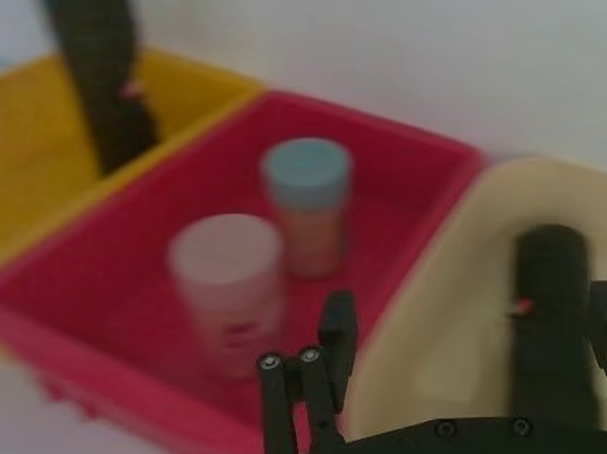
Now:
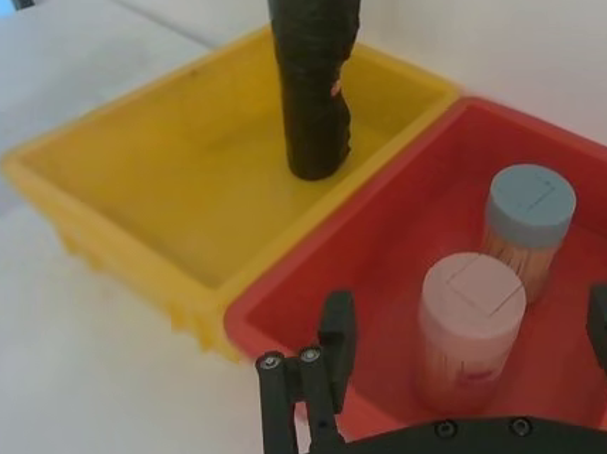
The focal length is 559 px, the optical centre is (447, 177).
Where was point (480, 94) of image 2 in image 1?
[283, 88]
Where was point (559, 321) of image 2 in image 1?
[356, 285]
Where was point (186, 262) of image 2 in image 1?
out of view
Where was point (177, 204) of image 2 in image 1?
out of view
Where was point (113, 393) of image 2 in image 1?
out of view
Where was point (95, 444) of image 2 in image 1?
out of view
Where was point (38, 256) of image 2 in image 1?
out of view
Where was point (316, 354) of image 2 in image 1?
on the gripper
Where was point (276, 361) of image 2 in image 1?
on the gripper
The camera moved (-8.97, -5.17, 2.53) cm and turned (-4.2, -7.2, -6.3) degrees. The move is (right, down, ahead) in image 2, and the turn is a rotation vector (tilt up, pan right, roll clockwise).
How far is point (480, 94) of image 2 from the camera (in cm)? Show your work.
In image 1: (283, 88)
Lens distortion: small
With the camera's turn undone = (283, 88) rotated by (4.2, 7.2, 6.3) degrees = (368, 35)
Disparity in x = 368 - 480 = -112 px
Pixels from centre = 368 - 447 = -79 px
Depth = (focal length × move right - pixels from centre × move ahead) / disparity = (559 × (-8.97) - (-79) × 2.53) / (-112) = (-5014.23 - (-199.87)) / (-112) = -4814.36 / (-112) = 43.0 cm
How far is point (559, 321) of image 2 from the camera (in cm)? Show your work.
In image 1: (356, 285)
Lens distortion: small
With the camera's turn undone = (356, 285) rotated by (4.2, 7.2, 6.3) degrees = (419, 235)
Disparity in x = 419 - 559 = -140 px
Pixels from centre = 419 - 447 = -28 px
Depth = (focal length × move right - pixels from centre × move ahead) / disparity = (559 × (-8.97) - (-28) × 2.53) / (-140) = (-5014.23 - (-70.84)) / (-140) = -4943.39 / (-140) = 35.3 cm
